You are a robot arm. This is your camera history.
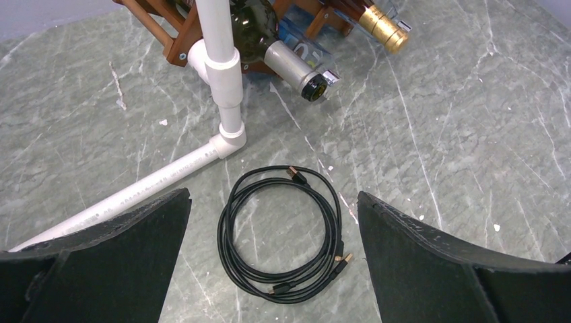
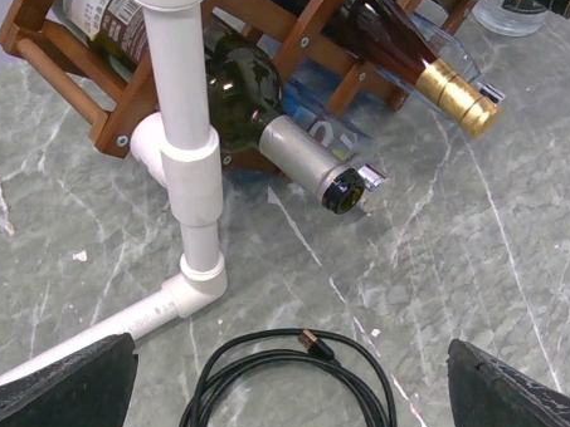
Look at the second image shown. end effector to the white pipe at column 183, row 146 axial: 16.8 cm.
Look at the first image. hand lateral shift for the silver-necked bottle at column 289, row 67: Right: 0.9 cm.
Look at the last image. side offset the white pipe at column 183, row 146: Left: 6.7 cm.
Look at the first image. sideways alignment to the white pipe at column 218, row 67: Left: 5.7 cm.
